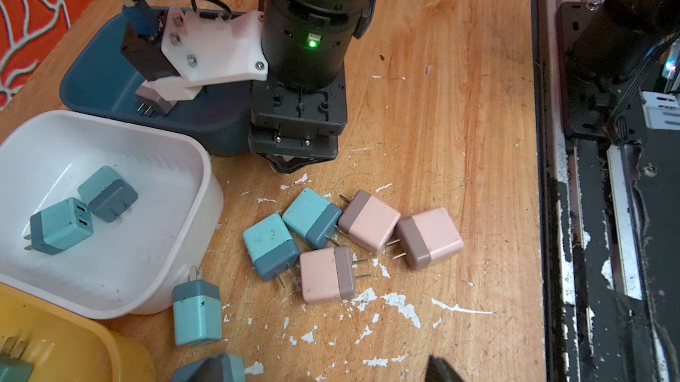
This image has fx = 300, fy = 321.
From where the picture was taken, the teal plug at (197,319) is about 241 mm away.
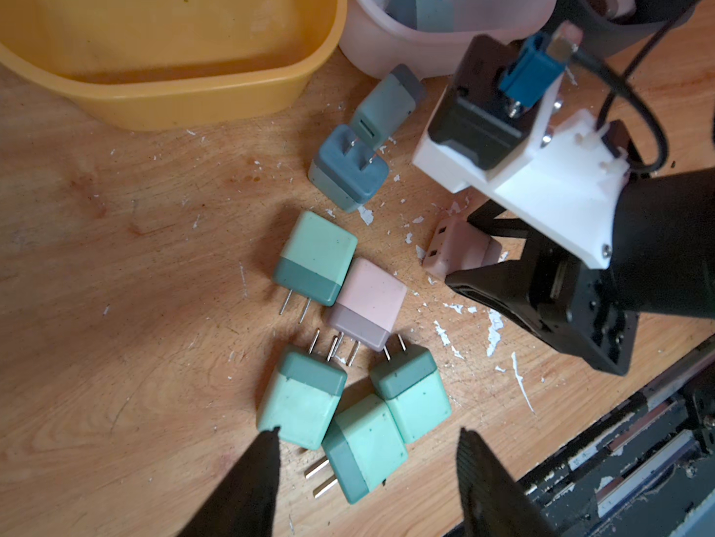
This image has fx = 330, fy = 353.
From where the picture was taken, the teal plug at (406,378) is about 211 mm away.
